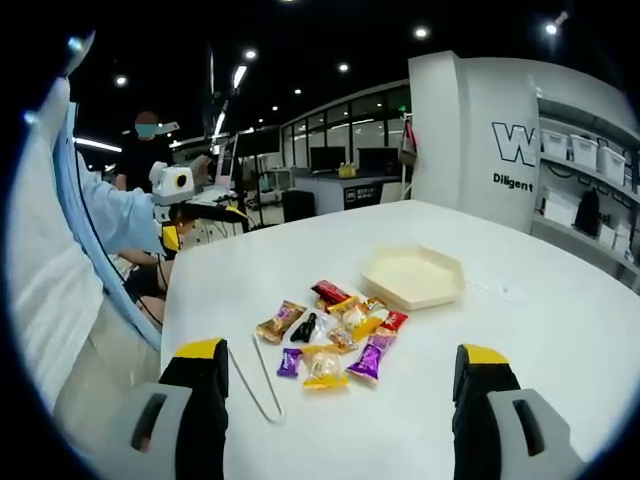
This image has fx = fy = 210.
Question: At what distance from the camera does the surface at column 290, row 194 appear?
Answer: 2.94m

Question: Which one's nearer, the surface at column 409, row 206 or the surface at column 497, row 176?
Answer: The surface at column 409, row 206

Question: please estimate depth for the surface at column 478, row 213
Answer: 2.15m

